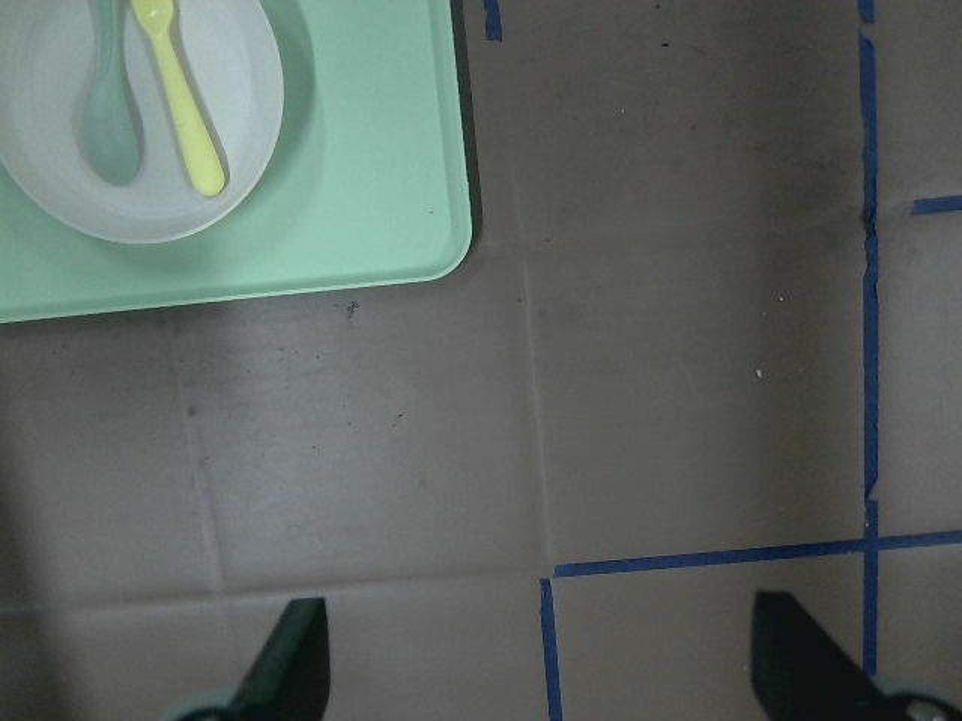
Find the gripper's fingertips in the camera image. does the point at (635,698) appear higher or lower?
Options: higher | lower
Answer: lower
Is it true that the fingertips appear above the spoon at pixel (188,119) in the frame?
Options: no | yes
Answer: no
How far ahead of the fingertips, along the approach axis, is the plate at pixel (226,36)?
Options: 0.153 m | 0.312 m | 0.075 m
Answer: 0.312 m
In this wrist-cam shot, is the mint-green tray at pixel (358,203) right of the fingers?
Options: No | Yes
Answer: No
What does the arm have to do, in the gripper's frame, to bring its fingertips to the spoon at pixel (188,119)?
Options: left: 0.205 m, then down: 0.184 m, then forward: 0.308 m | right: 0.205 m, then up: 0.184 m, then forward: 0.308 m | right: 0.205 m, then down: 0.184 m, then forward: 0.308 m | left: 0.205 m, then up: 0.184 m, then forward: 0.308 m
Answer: left: 0.205 m, then up: 0.184 m, then forward: 0.308 m
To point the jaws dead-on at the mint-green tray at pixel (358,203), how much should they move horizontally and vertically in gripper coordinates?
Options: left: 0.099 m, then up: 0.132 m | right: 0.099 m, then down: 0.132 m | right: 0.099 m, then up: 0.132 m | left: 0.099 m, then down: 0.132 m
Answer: left: 0.099 m, then up: 0.132 m
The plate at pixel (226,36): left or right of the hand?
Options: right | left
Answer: left
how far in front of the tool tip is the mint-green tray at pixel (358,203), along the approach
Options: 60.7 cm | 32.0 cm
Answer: 32.0 cm
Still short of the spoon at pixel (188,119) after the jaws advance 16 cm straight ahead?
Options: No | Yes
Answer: Yes
